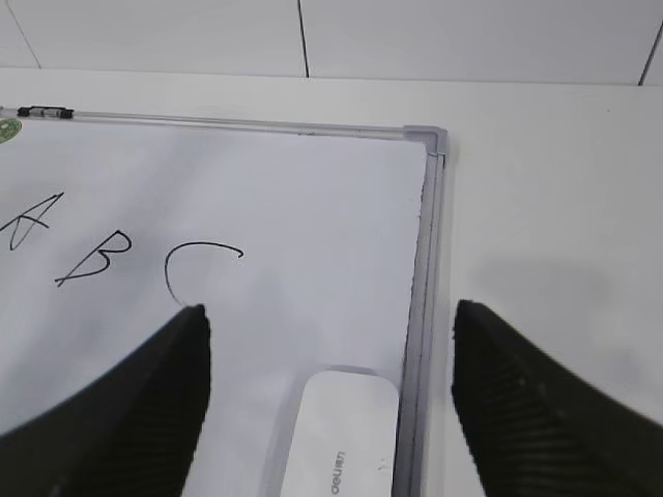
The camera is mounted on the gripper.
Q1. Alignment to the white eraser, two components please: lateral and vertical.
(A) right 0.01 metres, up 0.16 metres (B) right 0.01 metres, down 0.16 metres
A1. B

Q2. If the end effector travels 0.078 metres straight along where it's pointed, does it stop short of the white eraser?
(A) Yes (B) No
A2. A

